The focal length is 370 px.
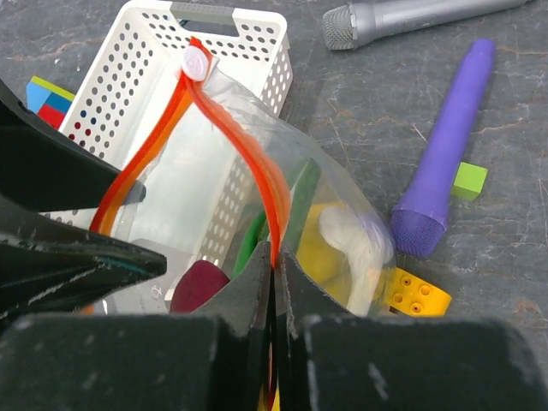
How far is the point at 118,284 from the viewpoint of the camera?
18.7 centimetres

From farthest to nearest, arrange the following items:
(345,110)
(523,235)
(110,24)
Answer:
1. (110,24)
2. (345,110)
3. (523,235)

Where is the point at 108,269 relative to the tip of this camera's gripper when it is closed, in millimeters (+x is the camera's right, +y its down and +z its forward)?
(-78, 13, 26)

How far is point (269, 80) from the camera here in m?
0.371

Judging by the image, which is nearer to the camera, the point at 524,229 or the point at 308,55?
the point at 524,229

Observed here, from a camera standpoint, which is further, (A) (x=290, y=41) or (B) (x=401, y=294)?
(A) (x=290, y=41)

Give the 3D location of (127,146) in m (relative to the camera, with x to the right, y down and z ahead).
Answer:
(-0.187, -0.075, 0.472)

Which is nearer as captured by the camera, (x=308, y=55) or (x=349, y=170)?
(x=349, y=170)

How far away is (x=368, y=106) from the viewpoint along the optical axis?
0.407 m

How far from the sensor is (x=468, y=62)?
0.366 meters

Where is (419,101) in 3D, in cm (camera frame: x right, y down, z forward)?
(15.6, -11.2, 39.5)

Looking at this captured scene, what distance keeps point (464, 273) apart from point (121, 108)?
43.3 centimetres

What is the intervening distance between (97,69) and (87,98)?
3.4 centimetres

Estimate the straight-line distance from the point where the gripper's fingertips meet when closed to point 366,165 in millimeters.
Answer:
265

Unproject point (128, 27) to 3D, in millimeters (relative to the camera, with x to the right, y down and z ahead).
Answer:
(-175, -213, 442)

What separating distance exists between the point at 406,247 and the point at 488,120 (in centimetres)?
16.4

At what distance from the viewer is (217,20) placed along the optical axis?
1.295 ft

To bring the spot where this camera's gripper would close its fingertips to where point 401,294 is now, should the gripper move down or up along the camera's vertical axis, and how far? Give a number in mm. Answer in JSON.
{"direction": "down", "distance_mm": 57}

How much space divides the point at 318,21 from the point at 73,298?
0.419 meters

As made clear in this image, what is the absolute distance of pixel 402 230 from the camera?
0.328 metres

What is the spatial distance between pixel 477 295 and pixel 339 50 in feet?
0.998

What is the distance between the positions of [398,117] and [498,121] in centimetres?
9.7

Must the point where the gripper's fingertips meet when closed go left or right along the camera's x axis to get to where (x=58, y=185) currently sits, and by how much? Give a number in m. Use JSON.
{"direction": "left", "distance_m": 0.116}

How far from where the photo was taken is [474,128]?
0.372 metres

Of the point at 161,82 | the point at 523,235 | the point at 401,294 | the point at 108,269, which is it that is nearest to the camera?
the point at 108,269

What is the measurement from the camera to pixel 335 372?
0.031 meters

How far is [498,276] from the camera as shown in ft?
1.080
